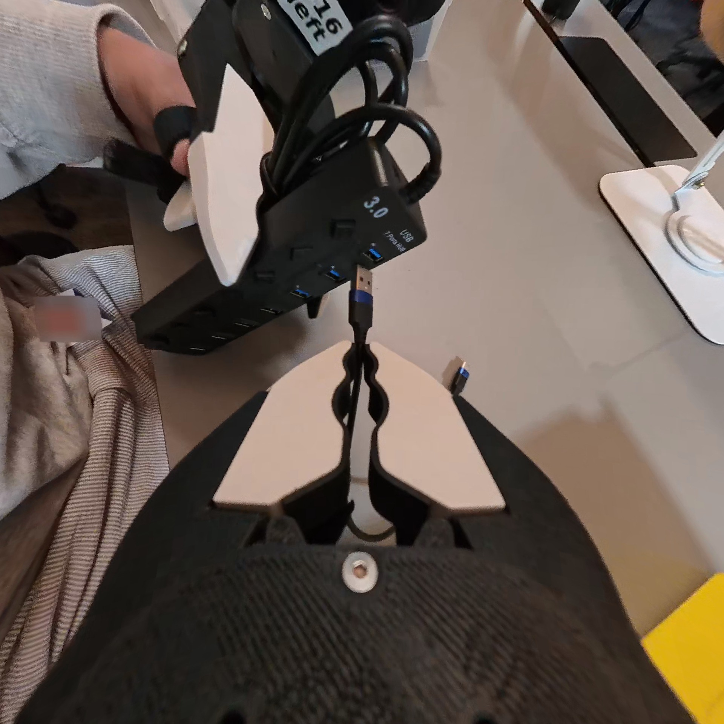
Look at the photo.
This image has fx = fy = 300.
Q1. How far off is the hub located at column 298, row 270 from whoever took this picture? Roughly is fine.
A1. about 14 centimeters

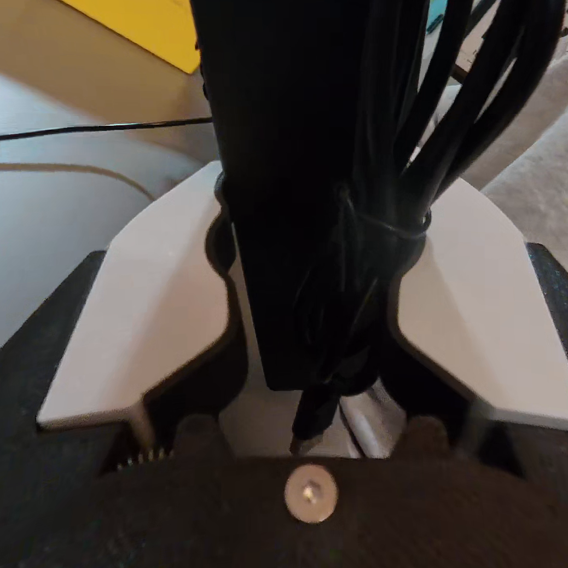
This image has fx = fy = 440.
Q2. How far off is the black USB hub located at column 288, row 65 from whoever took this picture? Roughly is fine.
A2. about 8 centimeters

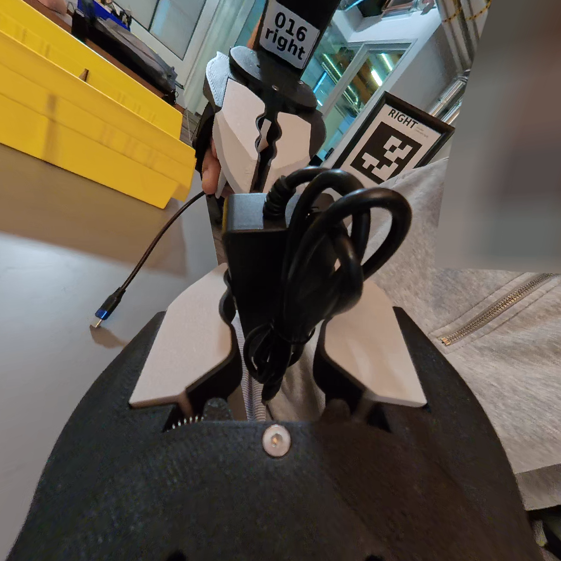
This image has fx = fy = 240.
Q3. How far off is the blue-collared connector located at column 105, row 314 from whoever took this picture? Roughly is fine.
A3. about 18 centimeters

